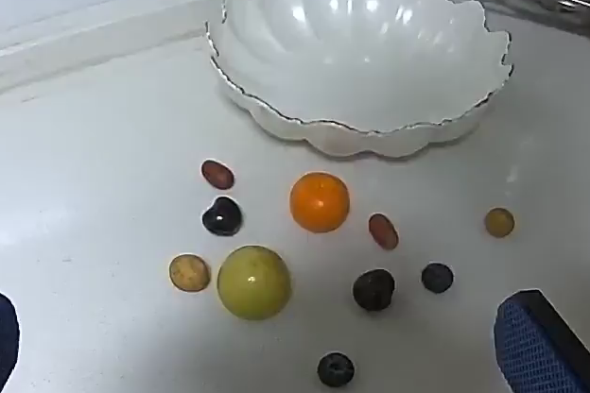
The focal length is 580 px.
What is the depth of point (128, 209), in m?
0.45
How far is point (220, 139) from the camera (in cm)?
51.7
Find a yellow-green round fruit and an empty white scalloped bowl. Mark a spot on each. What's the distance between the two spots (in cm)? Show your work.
Yellow-green round fruit: at (254, 281), depth ≈ 35.4 cm
Empty white scalloped bowl: at (358, 64), depth ≈ 58.6 cm
Difference in the image plane ≈ 19.3 cm
Depth difference = 58.6 - 35.4 = 23.2 cm
Distance = sqrt(difference in the image plane^2 + depth difference^2) = sqrt(19.3^2 + 23.2^2) = 30.2 cm
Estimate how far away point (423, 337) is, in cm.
35.4
